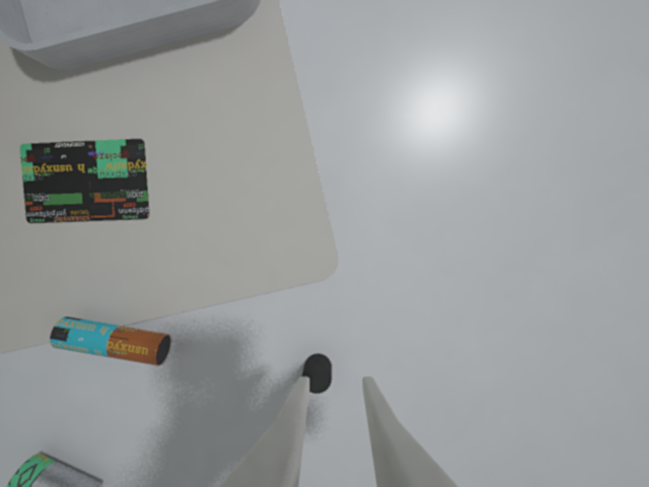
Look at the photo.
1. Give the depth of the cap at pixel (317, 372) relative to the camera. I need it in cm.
Approximately 22.8 centimeters.
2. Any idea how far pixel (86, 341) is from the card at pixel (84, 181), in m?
Just about 0.106 meters.
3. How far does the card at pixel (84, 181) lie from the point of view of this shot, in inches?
9.5 inches, roughly.
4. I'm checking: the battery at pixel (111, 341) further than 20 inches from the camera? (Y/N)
N
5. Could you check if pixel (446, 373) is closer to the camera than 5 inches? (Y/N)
N
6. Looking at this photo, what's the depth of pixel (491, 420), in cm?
Looks like 24.6 centimeters.
